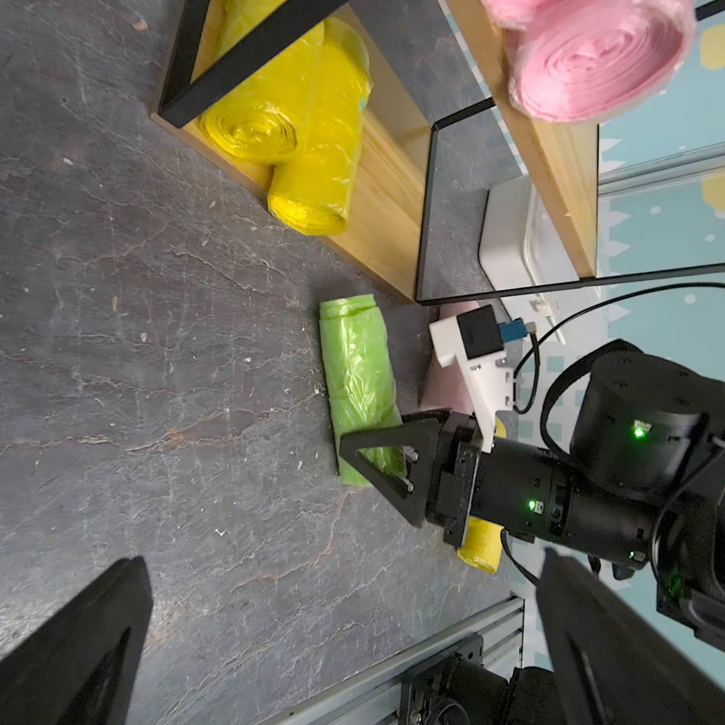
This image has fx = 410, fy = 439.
With the camera looking straight north, which compass direction, east or west, leads from the green roll at pixel (359, 374) toward the pale pink roll at pixel (601, 48)?

East

To guard the yellow roll at pixel (310, 192) against a sideways collision with the pale pink roll at pixel (601, 48), on which side of the yellow roll at pixel (310, 192) should a bumper go, right or left?

Right

Suppose both were swapped for identical balls at the same spots. Which ball would appear tinier, the yellow roll at pixel (310, 192) or the pale pink roll at pixel (601, 48)?

The yellow roll

